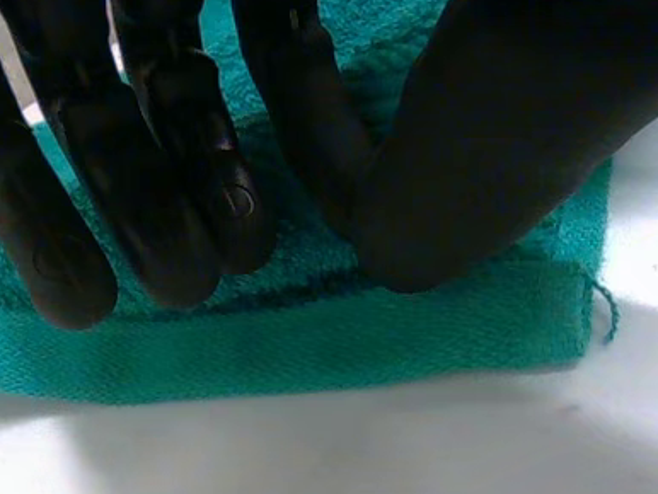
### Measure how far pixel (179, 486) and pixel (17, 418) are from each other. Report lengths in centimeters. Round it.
6 cm

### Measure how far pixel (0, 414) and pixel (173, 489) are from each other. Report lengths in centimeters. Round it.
7 cm

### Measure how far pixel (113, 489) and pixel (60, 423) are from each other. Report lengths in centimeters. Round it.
3 cm

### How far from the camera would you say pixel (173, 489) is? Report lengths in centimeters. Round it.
12 cm

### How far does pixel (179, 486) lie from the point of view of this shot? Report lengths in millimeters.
119 mm

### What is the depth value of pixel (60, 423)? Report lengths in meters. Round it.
0.15 m

